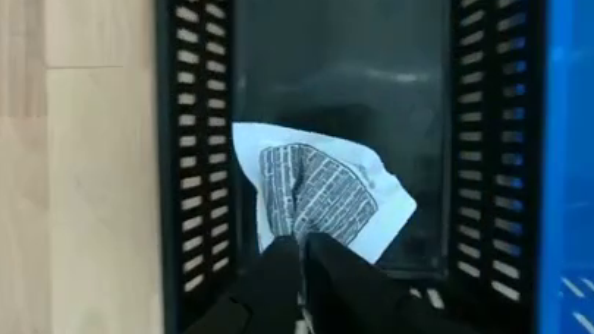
- Work out how far the white printed packet at <319, 191> is from the camera's viewpoint. In cm, please.
= 11.2
- Could you estimate how far the black bin at <187, 125> is from the camera? In cm, please.
= 15.1
- What's the camera depth reading for the spot at pixel <131, 286>? In cm, please.
= 19.6
- What's the distance from my viewpoint to the spot at pixel <330, 192>? In cm, please.
= 11.3
- camera to the spot at pixel <578, 46> distance pls
In cm, please.
= 18.1
